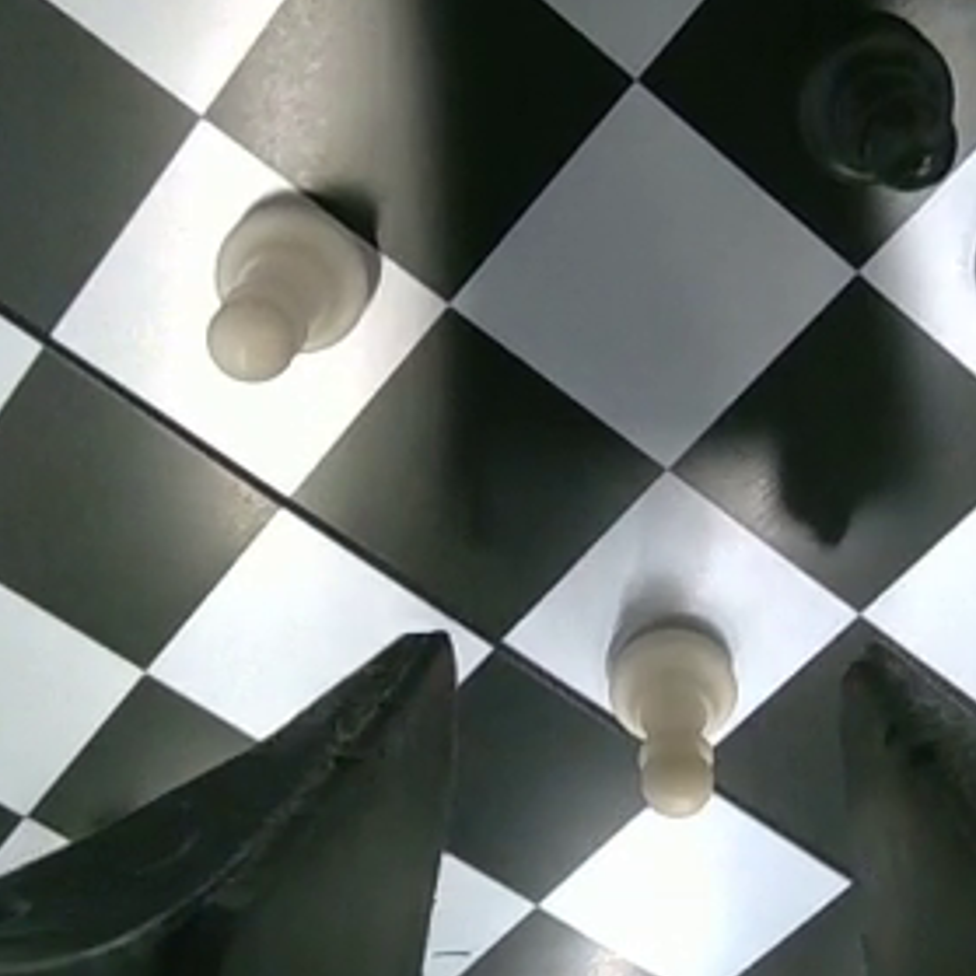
- A card covers exactly one half of the image, left or right. Which half must it be if the white pawn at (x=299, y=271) is hidden? Return JSON.
- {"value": "left"}
- Sliding the camera sideways to get the white pawn out of the shot quickest, which way should it move, left or right? Return JSON.
- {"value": "right"}
